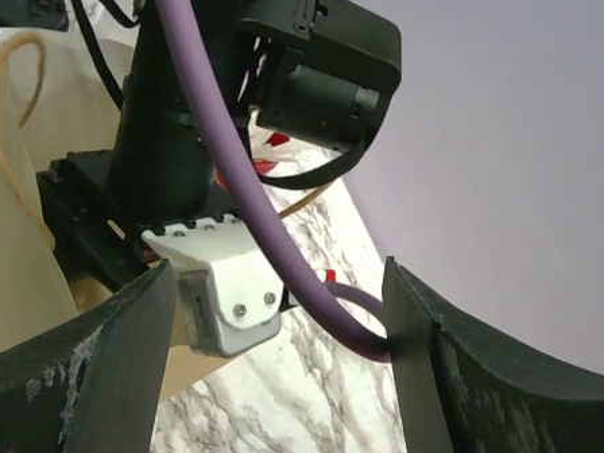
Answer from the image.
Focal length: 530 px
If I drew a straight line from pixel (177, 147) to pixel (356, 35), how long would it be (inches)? 3.9 in
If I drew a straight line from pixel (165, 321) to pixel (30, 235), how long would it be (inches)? 8.1 in
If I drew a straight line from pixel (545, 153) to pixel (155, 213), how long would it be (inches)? 21.5 in
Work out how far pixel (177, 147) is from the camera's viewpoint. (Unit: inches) 9.9 in
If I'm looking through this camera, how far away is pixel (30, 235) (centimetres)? 30.1 cm
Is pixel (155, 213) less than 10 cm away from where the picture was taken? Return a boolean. False
